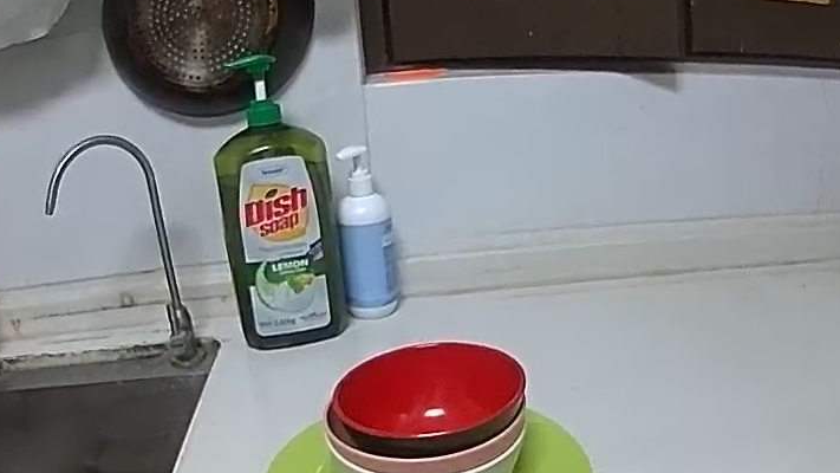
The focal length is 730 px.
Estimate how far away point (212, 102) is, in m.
0.69
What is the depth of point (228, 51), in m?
0.64
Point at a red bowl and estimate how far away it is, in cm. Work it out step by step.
Location: (423, 400)
Edges: (329, 410), (525, 389)
Size in pixels = √((525 − 329)² + (410 − 389)²) = 197 px
True size ≈ 11.6 cm
Depth = focal length × true size ÷ size in pixels = 730 × 11.6 ÷ 197 = 43.0 cm
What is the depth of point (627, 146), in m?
0.75
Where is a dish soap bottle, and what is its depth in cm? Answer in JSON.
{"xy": [272, 169], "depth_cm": 62.7}
